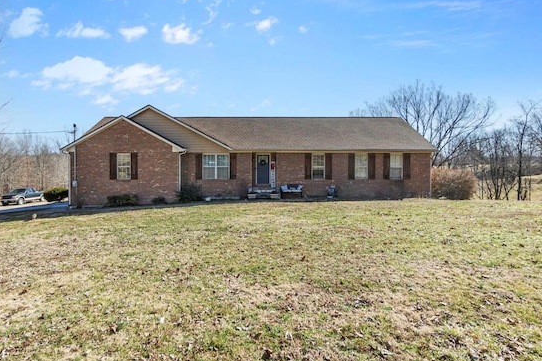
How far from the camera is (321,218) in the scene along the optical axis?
1187cm

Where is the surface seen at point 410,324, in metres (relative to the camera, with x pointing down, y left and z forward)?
(1.80, -1.74, 4.28)

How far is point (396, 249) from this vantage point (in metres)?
7.71

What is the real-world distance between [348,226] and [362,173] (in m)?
9.76

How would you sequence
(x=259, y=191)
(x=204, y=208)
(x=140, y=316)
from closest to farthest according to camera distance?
1. (x=140, y=316)
2. (x=204, y=208)
3. (x=259, y=191)

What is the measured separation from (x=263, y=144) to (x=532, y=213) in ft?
40.6

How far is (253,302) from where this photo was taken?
4.92 m

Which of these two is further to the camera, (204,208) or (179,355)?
(204,208)

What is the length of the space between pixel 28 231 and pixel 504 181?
37.6m

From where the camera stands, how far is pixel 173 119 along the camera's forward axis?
1828 centimetres

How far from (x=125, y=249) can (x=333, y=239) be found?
5.20 m

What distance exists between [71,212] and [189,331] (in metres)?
14.2

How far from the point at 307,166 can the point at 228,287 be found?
14.2m

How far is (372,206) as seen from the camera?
49.4 feet

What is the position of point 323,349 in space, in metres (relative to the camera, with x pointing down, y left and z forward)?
(1.87, -0.58, 3.75)

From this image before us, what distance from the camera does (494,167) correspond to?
33441mm

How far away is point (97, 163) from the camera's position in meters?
17.0

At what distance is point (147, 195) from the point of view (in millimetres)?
17369

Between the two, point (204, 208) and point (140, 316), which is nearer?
point (140, 316)

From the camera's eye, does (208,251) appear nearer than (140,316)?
No

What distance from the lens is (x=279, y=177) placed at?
1907 cm

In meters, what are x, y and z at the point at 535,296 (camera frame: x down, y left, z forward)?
(1.71, -3.90, 5.08)

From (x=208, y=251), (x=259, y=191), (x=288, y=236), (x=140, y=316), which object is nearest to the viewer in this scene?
(x=140, y=316)
